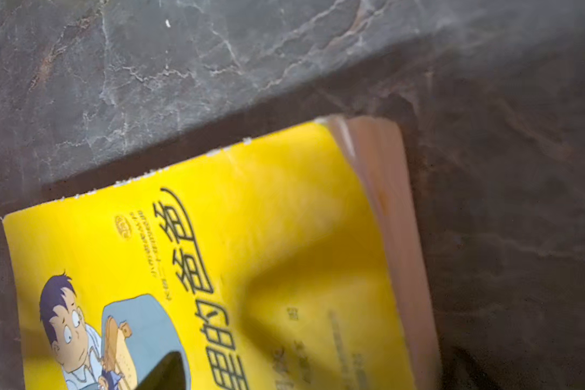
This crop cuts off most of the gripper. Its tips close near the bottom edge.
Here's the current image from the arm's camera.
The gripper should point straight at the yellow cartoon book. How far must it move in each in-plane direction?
0.015 meters left / 0.021 meters up
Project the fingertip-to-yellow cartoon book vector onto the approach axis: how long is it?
0.018 meters
